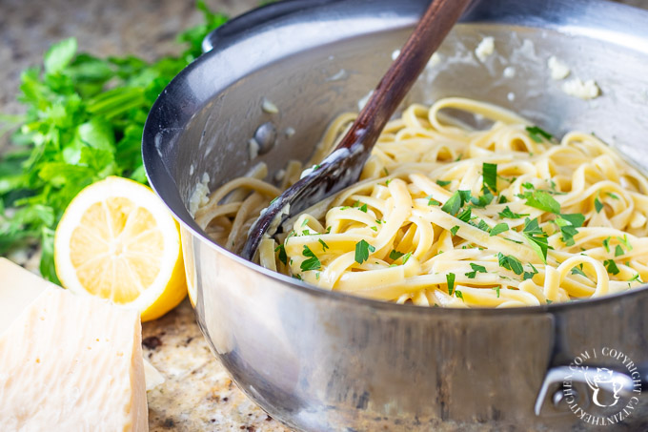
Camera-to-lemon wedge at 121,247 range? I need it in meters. Roughly 0.509 m.
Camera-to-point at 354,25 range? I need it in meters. Roughly 0.566 m.
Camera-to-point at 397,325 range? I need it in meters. Roughly 0.381 m.
